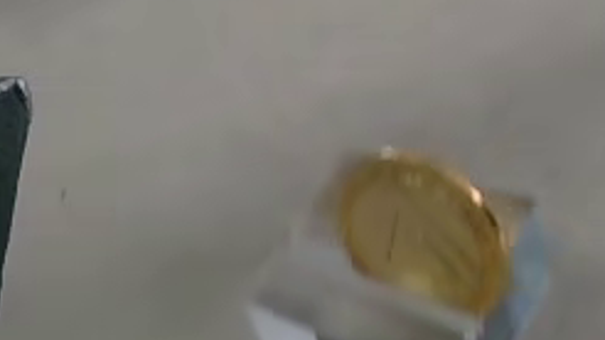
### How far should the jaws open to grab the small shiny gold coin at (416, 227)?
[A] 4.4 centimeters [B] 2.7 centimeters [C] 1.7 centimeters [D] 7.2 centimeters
[C] 1.7 centimeters

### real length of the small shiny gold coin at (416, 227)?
2.5 centimeters

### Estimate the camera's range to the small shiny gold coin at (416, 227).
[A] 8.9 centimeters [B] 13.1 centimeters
[B] 13.1 centimeters

